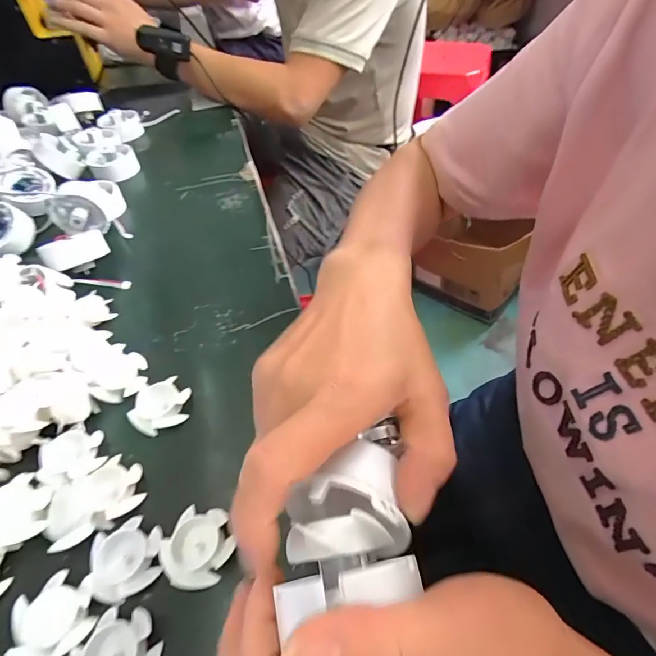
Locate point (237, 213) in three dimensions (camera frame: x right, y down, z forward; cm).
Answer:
(-9.8, -12.4, 46.2)

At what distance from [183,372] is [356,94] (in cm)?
65.9

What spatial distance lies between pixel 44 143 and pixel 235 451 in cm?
44.5

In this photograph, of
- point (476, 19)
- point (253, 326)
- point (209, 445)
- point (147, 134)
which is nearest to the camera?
point (209, 445)

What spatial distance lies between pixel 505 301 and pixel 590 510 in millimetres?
1035

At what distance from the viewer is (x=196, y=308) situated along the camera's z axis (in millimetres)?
372

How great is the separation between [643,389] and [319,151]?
29.36 inches

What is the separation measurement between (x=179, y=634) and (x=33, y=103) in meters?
0.711

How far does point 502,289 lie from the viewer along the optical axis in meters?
1.182

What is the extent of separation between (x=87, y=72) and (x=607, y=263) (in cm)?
84.1

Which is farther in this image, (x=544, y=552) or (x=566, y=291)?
(x=544, y=552)

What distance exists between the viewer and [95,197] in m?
0.462

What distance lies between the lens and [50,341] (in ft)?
1.094

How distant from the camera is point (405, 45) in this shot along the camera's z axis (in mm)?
728

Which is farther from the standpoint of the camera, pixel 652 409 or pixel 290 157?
pixel 290 157

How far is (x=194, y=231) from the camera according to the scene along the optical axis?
0.455 metres

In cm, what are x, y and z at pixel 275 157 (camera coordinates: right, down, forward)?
(-11.5, -37.4, 93.5)

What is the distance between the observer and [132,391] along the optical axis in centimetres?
31.5

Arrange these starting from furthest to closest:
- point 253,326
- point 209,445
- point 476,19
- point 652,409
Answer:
point 476,19
point 253,326
point 209,445
point 652,409

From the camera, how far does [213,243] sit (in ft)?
1.445

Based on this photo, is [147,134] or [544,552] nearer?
[544,552]

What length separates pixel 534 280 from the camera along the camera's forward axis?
30.7 cm

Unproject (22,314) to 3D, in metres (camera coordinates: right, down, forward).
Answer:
(-0.244, -0.011, 0.339)
